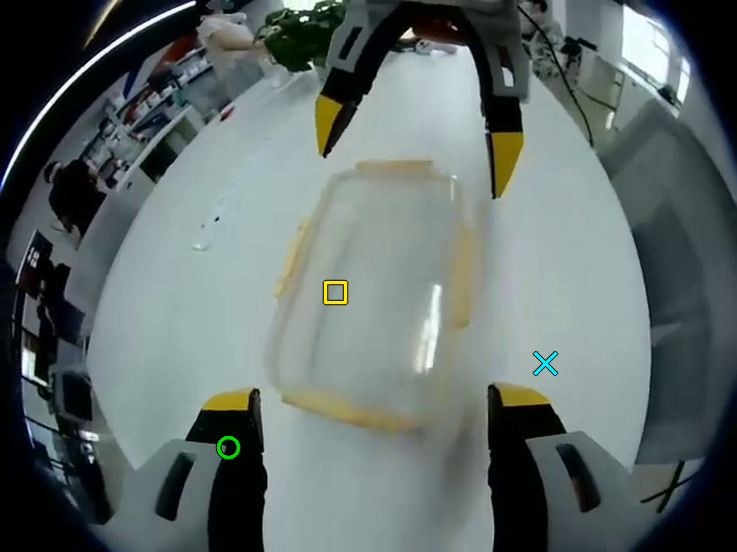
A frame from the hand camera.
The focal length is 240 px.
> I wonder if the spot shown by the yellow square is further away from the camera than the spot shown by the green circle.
Yep.
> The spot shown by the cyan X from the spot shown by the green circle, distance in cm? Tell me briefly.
Around 21.3 centimeters, point to point.
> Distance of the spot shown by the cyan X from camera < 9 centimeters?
Nope.
